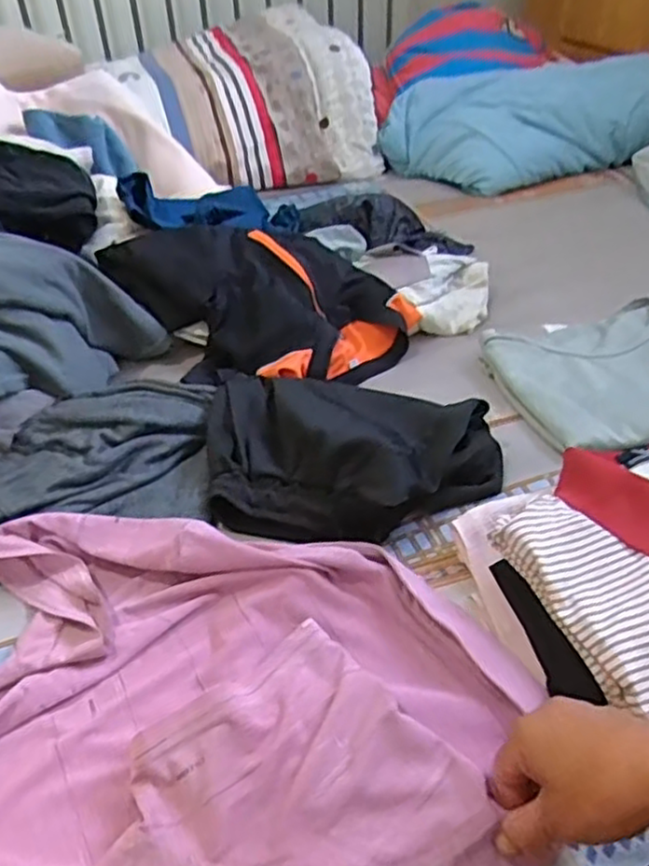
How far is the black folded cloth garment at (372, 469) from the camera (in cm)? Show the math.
Endpoints: (207, 455), (502, 471)
Physical size ≈ 26.9 cm
Size in pixels = sqrt((502 - 207)^2 + (471 - 455)^2) = 295 px
Focal length ≈ 710 px
Depth = focal length * physical size / size in pixels = 710 * 26.9 / 295 = 64.7 cm
